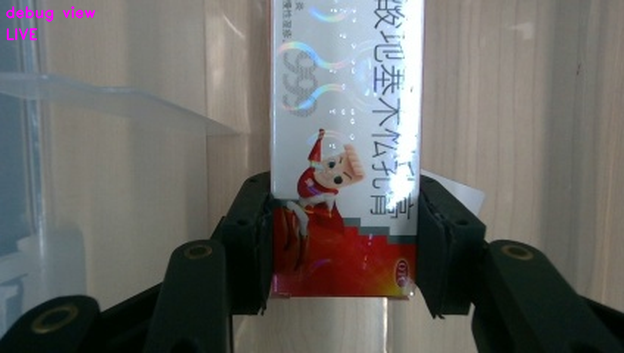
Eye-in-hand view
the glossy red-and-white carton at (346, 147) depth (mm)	85
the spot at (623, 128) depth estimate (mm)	149
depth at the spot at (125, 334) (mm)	62
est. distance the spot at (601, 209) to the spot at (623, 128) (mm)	39
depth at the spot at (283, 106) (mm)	85
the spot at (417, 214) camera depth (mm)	86
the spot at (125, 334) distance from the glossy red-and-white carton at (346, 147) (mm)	64
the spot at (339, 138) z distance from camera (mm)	85
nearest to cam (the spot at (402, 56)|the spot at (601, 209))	spot at (402, 56)
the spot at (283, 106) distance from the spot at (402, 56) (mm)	34
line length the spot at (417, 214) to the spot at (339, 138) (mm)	29
